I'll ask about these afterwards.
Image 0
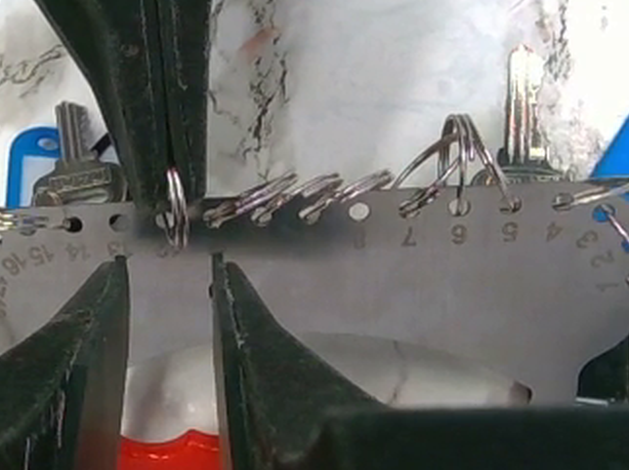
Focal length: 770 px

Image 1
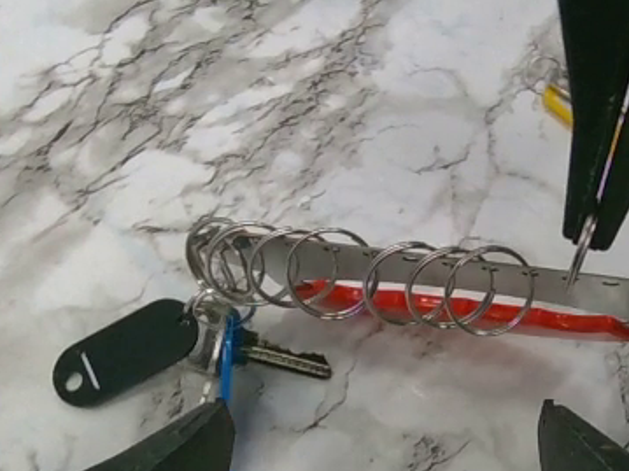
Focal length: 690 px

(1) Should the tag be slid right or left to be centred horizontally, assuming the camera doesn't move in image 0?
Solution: Right
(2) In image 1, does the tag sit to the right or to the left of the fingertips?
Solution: Left
